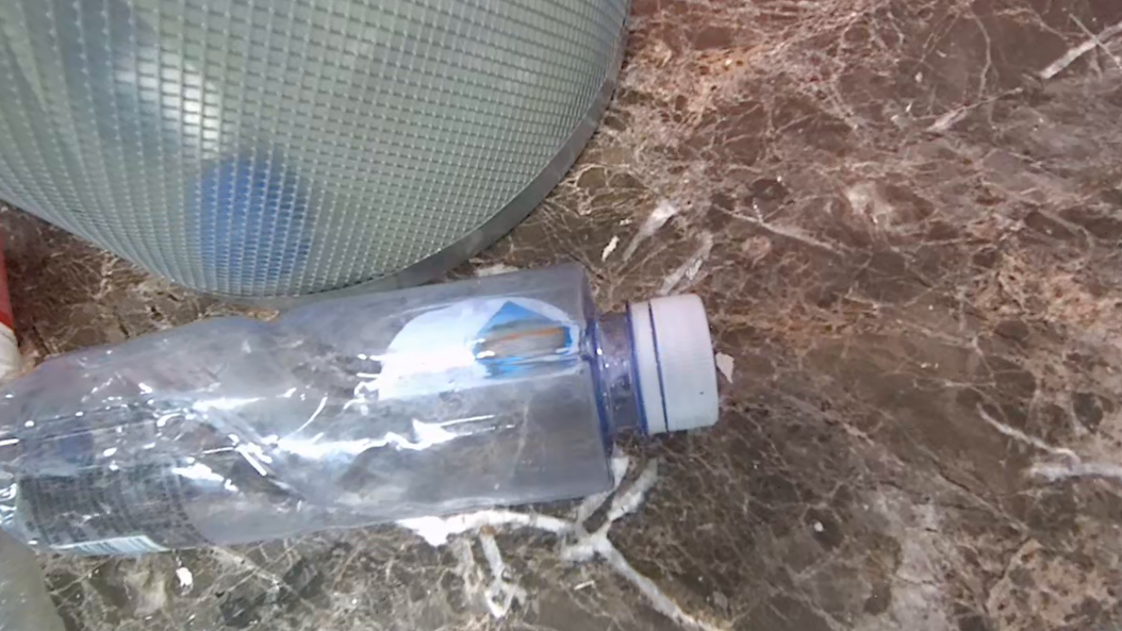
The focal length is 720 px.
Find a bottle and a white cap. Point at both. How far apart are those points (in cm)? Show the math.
Bottle: at (450, 396), depth ≈ 16.4 cm
White cap: at (670, 325), depth ≈ 17.2 cm
Difference across the image ≈ 5.3 cm
Depth difference = 17.2 − 16.4 = 0.8 cm
Straight-line distance = √(difference across the image² + depth difference²) = √(5.3² + 0.8²) = 5.4 cm
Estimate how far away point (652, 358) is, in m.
0.170
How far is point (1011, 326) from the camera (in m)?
0.206
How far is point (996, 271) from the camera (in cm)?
21.1
